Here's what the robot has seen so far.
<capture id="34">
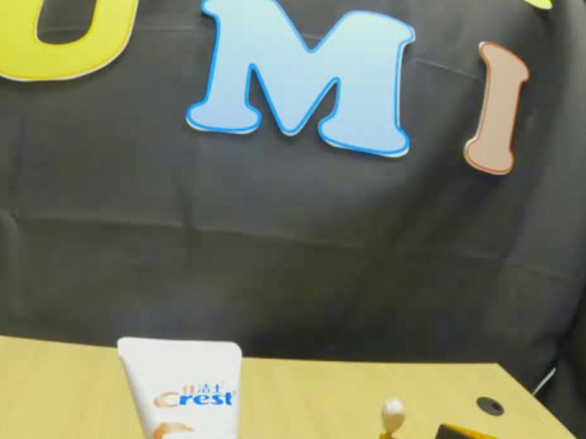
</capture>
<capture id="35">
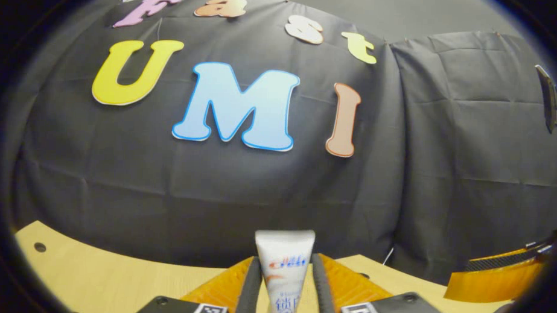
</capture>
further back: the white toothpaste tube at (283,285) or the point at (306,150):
The point at (306,150)
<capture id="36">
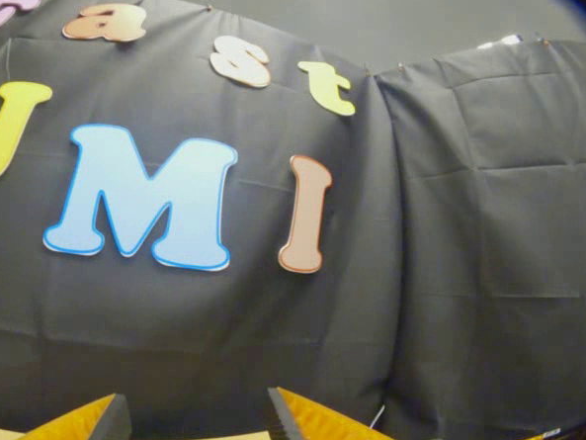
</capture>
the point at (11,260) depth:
43.7 centimeters
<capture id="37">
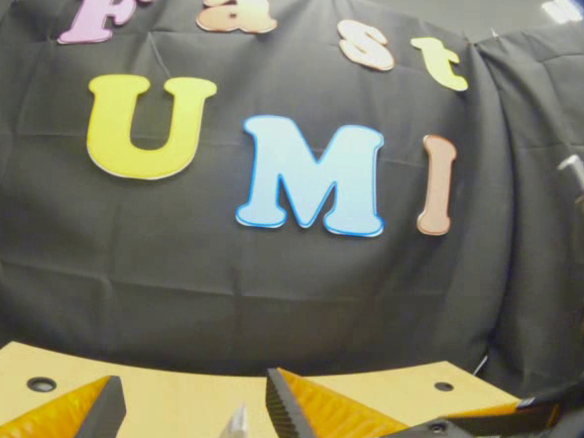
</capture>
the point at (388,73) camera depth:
102.1 centimeters
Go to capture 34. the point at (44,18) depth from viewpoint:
61.9 centimeters
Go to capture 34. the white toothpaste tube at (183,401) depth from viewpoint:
11.2 centimeters
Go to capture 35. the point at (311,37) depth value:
83.2 centimeters
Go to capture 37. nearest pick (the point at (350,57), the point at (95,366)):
The point at (95,366)
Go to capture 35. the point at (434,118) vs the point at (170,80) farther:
The point at (434,118)
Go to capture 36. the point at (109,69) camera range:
68.1 centimeters
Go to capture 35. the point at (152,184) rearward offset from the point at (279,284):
41.4 centimeters
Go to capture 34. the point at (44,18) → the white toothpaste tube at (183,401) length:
87.3 centimeters
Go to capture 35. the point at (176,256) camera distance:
50.6 centimeters
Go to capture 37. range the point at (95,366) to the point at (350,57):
129.6 centimeters
